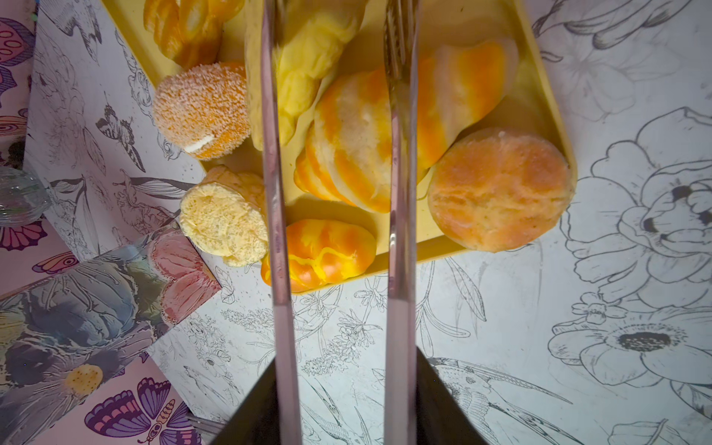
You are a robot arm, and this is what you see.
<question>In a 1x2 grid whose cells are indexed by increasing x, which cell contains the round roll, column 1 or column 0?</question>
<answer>column 1</answer>
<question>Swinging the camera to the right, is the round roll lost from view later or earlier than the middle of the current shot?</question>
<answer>later</answer>
